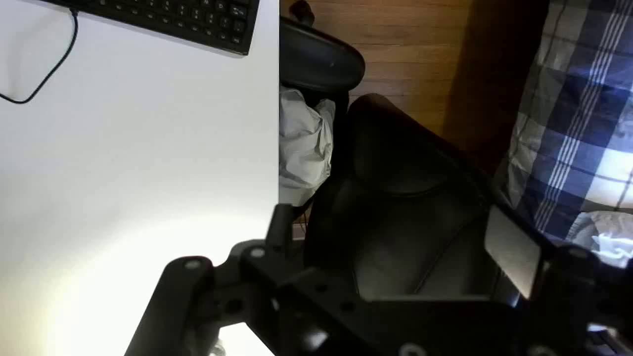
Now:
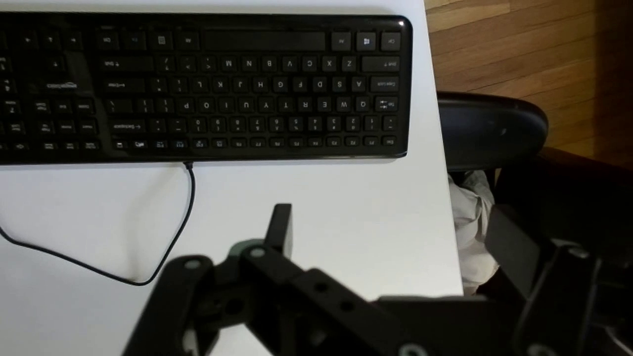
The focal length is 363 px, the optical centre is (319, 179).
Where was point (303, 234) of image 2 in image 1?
[163, 96]
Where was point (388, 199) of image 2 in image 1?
[232, 85]
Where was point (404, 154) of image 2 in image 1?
[246, 54]
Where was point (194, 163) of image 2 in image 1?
[79, 12]
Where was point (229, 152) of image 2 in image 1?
[110, 11]
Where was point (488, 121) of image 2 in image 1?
[321, 52]
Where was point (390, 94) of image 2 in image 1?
[242, 4]
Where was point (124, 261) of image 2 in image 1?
[4, 79]
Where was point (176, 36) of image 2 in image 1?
out of view
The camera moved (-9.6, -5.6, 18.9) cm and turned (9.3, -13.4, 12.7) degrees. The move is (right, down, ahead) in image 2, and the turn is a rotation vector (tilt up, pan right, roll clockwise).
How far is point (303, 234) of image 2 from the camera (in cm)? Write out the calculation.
Same point in image 1: (163, 96)
Lens distortion: small
With the camera's turn undone = (163, 96) rotated by (-9.3, 13.4, -12.7) degrees = (250, 184)
Parallax in x = 250 - 303 = -53 px
Pixels from centre = 250 - 319 = -69 px
Depth = (focal length × move right - pixels from centre × move ahead) / parallax = (363 × (-9.6) - (-69) × 18.9) / (-53) = (-3484.8 - (-1304.1)) / (-53) = -2180.7 / (-53) = 41.1 cm
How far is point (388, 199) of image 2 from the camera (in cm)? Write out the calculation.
Same point in image 1: (232, 85)
Lens distortion: small
With the camera's turn undone = (232, 85) rotated by (-9.3, 13.4, -12.7) degrees = (308, 159)
Parallax in x = 308 - 388 = -80 px
Pixels from centre = 308 - 319 = -11 px
Depth = (focal length × move right - pixels from centre × move ahead) / parallax = (363 × (-9.6) - (-11) × 18.9) / (-80) = (-3484.8 - (-207.9)) / (-80) = -3276.9 / (-80) = 41.0 cm
